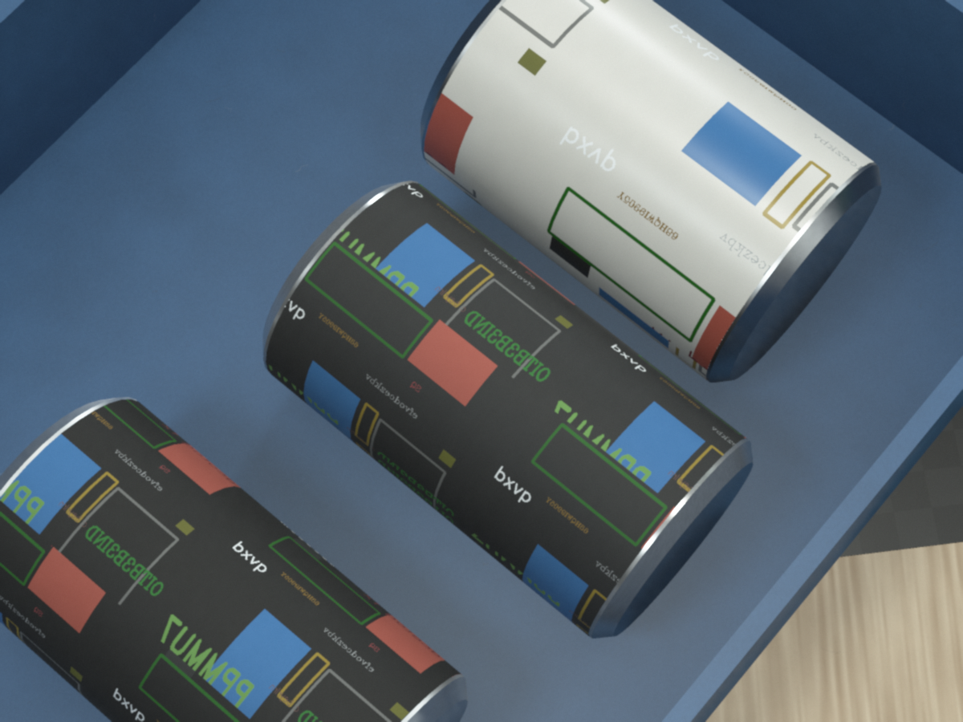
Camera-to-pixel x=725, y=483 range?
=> 0.52 m
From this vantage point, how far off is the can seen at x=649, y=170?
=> 0.53 m
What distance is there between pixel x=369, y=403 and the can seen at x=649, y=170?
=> 0.09 m
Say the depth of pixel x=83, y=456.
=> 0.51 m
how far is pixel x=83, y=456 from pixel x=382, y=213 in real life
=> 0.10 m
